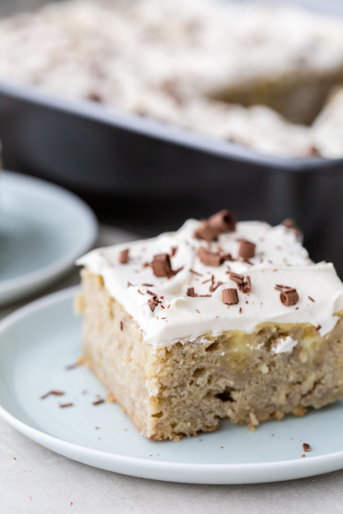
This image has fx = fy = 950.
**Question:** Which is nearer to the camera, would you say: the spot at pixel (306, 287) or the spot at pixel (47, 258)?
(A) the spot at pixel (306, 287)
(B) the spot at pixel (47, 258)
**Answer:** (A)

**Question:** Can you measure the chocolate shaving at pixel (216, 225) to the spot at pixel (111, 320)?
(A) 3in
(B) 6in
(C) 11in
(D) 2in
**Answer:** (D)

**Question:** Please tell me the depth of the chocolate shaving at pixel (216, 225) as seen from the camera.
(A) 2in
(B) 12in
(C) 6in
(D) 3in
**Answer:** (B)

**Question:** Based on this photo, what's the distance between the spot at pixel (47, 258) and the spot at pixel (220, 417)?
(A) 3in
(B) 5in
**Answer:** (B)

